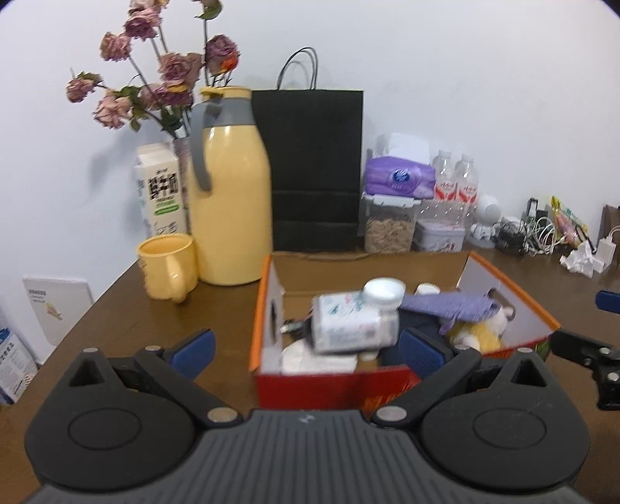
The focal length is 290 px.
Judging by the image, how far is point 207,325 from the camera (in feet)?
1.176

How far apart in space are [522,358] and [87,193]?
91.1 cm

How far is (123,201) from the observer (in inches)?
25.29

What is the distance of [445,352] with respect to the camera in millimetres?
97

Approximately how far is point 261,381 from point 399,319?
0.578 ft

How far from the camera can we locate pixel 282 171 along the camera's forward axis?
53.4 centimetres

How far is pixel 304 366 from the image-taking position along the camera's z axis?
0.279 m

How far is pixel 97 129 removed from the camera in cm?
55.8

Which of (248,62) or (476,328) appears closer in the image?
(476,328)

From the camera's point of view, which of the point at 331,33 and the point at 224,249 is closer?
the point at 224,249

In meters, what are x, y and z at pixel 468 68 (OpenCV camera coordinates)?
(0.399, -0.475, 0.524)

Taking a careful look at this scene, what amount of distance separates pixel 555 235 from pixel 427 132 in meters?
0.486

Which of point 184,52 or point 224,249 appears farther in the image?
point 184,52

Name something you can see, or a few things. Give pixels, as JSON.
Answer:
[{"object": "filled box", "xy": [267, 306]}]

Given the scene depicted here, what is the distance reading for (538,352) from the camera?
223mm

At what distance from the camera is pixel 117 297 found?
40.3 cm

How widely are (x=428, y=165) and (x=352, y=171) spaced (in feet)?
0.490

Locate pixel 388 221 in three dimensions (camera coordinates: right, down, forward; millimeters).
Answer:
(156, -74, 551)
